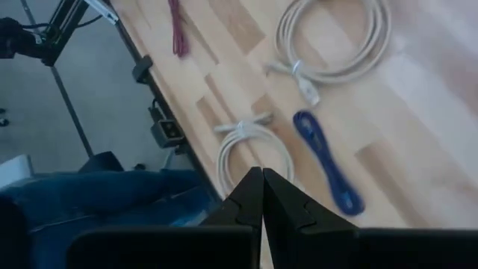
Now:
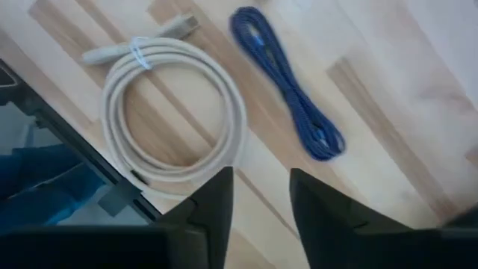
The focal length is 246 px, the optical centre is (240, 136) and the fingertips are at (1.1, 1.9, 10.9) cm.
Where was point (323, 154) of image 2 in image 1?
[348, 209]
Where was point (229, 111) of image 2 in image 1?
[284, 167]
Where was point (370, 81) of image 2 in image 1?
[389, 163]
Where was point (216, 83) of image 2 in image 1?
[279, 150]
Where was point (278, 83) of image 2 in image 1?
[319, 156]
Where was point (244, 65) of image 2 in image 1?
[300, 143]
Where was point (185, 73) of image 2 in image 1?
[263, 143]
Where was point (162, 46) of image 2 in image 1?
[253, 127]
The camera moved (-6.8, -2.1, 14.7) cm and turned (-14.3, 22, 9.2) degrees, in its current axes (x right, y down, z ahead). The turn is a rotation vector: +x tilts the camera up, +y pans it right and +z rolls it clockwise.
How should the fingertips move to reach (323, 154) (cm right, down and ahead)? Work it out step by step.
Match in image 1: (348, 209)
Lens distortion: small
With the camera's turn undone = (348, 209) rotated by (14.3, -22, -9.2) degrees = (250, 133)
Disparity in x = 250 − 323 = -73 px
Pixels from centre = 250 − 240 = 10 px
Depth = (focal length × move right − pixels from centre × move ahead) ÷ disparity = (246 × (-6.8) − 10 × 14.7) ÷ (-73) = (-1672.8 − 147) ÷ (-73) = -1819.8 ÷ (-73) = 24.9 cm
Right of the camera = (x − centre x) × depth ÷ focal length = (323 − 240) × 24.9 ÷ 246 = 8.4 cm
Down from the camera = (y − centre y) × depth ÷ focal length = (154 − 136) × 24.9 ÷ 246 = 1.8 cm
Offset = (right, down, depth) − fingertips = (8.4, 1.8, 24.9) − (1.1, 1.9, 10.9) = (7.3, -0.1, 14.0) cm
Between the fingers? no
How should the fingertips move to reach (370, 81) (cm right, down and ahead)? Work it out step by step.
Match in image 1: (389, 163)
Lens distortion: small
With the camera's turn undone = (389, 163) rotated by (14.3, -22, -9.2) degrees = (278, 87)
Disparity in x = 278 − 370 = -92 px
Pixels from centre = 278 − 240 = 38 px
Depth = (focal length × move right − pixels from centre × move ahead) ÷ disparity = (246 × (-6.8) − 38 × 14.7) ÷ (-92) = (-1672.8 − 558.6) ÷ (-92) = -2231.4 ÷ (-92) = 24.3 cm
Right of the camera = (x − centre x) × depth ÷ focal length = (370 − 240) × 24.3 ÷ 246 = 12.8 cm
Down from the camera = (y − centre y) × depth ÷ focal length = (81 − 136) × 24.3 ÷ 246 = -5.4 cm
Offset = (right, down, depth) − fingertips = (12.8, -5.4, 24.3) − (1.1, 1.9, 10.9) = (11.7, -7.3, 13.4) cm
Between the fingers? no
